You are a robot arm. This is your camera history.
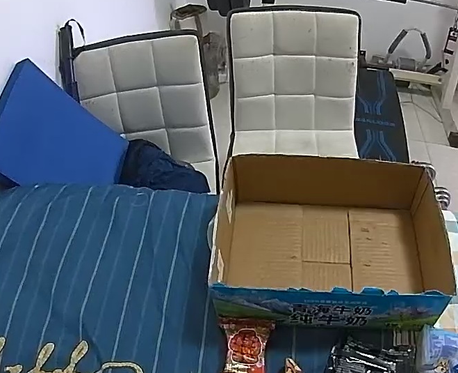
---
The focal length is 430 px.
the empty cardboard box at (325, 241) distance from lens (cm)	63.5
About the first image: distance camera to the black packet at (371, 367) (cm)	47.7
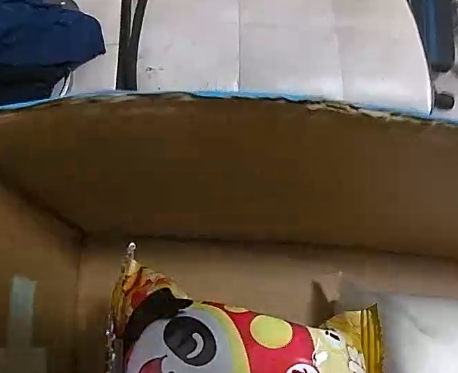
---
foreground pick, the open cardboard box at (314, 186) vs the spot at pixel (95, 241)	open cardboard box at (314, 186)
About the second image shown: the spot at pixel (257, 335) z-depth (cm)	8.7
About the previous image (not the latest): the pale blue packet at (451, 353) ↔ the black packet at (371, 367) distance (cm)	11.0
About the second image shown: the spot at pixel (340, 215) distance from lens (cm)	12.9
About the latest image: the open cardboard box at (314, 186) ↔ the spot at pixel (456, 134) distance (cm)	4.1
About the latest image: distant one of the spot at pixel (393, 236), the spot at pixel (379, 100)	spot at pixel (379, 100)
